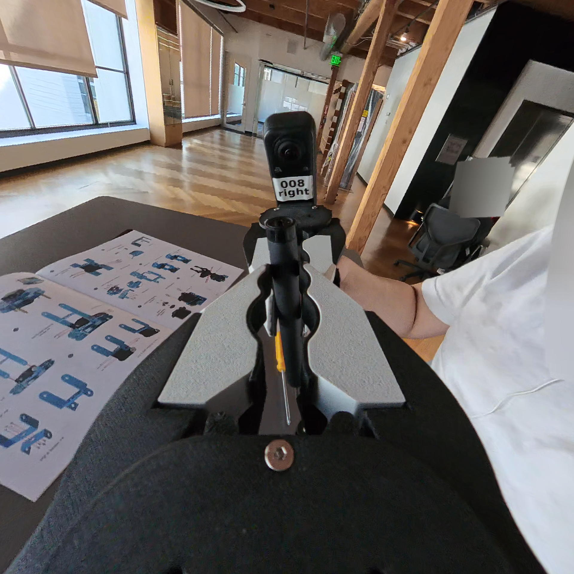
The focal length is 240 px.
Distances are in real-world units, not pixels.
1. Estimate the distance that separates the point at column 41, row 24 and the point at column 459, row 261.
565 cm.
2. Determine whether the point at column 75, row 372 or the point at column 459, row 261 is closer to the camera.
The point at column 75, row 372.
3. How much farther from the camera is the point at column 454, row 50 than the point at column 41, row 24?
96 cm.
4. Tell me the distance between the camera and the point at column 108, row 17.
406 cm.
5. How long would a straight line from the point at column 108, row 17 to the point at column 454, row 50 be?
578 cm.
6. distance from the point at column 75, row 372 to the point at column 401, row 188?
554 cm.
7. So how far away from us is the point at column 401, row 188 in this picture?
478 cm.
